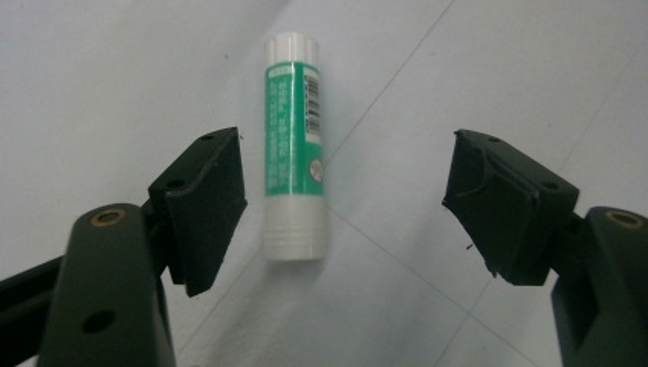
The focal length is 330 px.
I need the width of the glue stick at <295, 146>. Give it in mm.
23 mm
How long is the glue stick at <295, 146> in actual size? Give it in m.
0.095 m
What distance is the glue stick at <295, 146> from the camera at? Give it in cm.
13.2 cm
